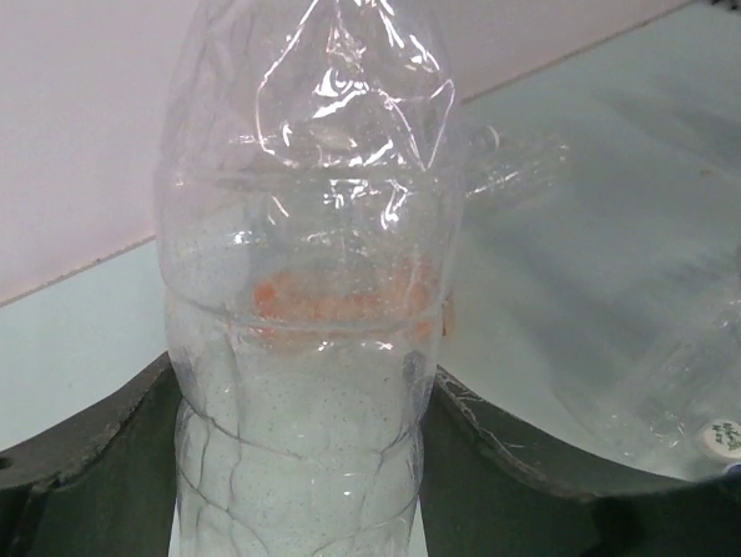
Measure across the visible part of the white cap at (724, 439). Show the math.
Real span ~ 2.8 cm
Endpoints: (724, 420), (724, 460)
Span in pixels = 460 - 420 = 40 px
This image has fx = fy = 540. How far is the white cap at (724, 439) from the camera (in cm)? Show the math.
Distance from the camera = focal length * real span / span in pixels = 540 * 2.8 / 40 = 37.8 cm
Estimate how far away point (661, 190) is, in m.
0.537
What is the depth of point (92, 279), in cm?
66.3
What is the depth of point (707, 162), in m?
0.544
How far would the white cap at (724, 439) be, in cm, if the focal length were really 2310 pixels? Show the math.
Distance from the camera = focal length * real span / span in pixels = 2310 * 2.8 / 40 = 161.7 cm
